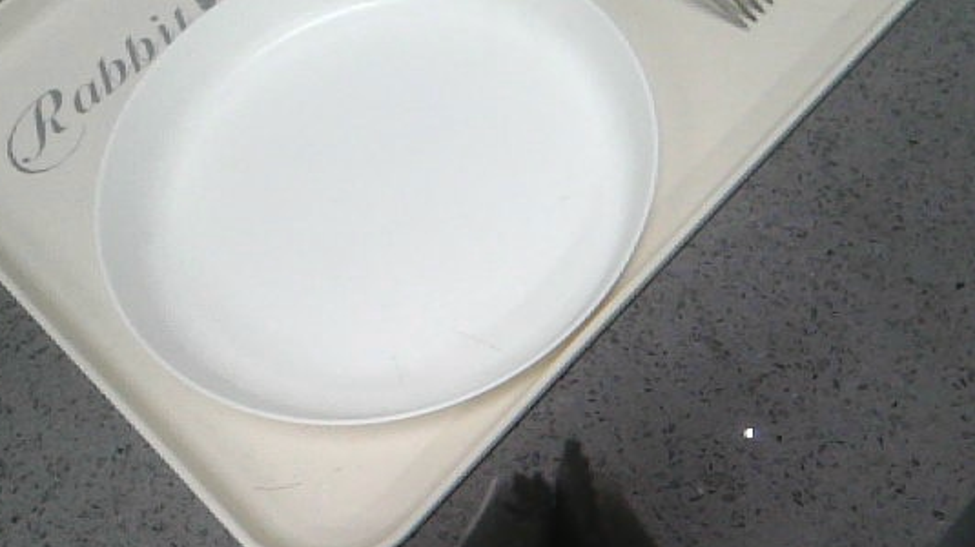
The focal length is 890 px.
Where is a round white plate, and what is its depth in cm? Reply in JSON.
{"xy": [376, 185], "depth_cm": 30.8}
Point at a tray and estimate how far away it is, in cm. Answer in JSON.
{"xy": [314, 496], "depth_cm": 26.7}
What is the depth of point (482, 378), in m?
0.270
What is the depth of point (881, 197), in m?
0.292
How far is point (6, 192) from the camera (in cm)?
32.4
